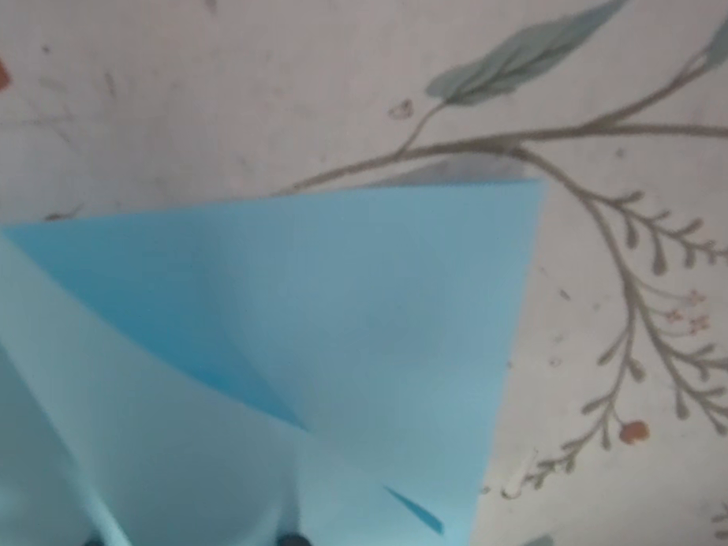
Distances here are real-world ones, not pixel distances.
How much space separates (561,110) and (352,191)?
0.099ft

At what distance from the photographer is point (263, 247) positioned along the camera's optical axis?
74 mm

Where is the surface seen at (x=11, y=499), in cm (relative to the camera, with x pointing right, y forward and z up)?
(-5.6, 7.4, -3.5)

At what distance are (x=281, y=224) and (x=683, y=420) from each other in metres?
0.089

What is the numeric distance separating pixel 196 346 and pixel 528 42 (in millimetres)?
59

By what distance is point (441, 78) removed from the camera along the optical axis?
7.5cm

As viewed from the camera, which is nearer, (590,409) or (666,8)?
(666,8)

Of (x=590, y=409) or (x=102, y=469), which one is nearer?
(x=102, y=469)

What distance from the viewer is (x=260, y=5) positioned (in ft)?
0.202

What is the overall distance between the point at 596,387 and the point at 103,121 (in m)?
0.093

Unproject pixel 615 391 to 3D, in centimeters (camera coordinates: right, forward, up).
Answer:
(4.2, 11.2, -2.0)

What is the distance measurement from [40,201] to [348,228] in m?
0.042

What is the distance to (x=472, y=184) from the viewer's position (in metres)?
0.083

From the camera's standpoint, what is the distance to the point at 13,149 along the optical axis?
0.056 m

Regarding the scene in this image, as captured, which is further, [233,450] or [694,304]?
[694,304]

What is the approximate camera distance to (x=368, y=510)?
10.1 centimetres

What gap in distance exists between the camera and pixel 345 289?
8.1 cm

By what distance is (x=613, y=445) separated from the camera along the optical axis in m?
0.118

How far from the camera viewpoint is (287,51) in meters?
0.065

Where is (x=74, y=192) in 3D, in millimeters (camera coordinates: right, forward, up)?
(-36, 61, 10)

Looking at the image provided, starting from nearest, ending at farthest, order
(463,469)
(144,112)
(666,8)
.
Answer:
(144,112)
(666,8)
(463,469)

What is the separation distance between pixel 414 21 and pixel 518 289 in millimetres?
43

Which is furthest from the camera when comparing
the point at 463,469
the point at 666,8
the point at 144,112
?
the point at 463,469
